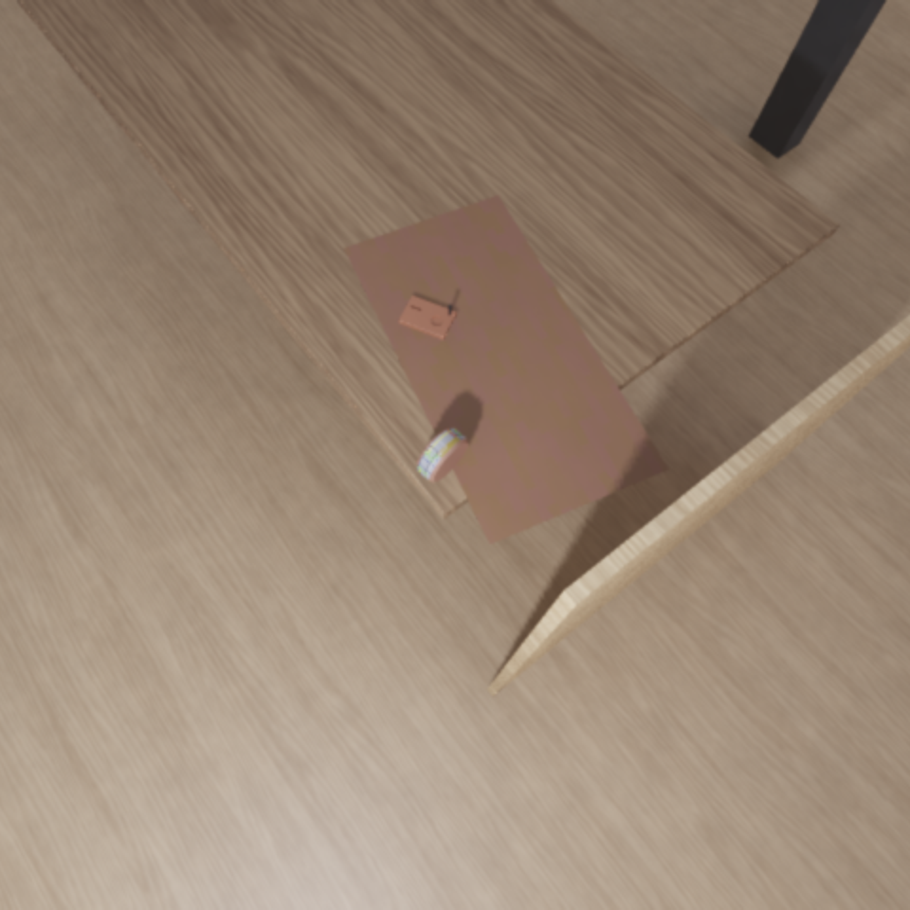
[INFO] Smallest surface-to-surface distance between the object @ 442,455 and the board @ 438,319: 19.5 cm
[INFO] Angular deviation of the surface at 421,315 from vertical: 90 deg
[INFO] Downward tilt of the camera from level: 66 deg
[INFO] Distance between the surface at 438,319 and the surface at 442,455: 30.0 cm
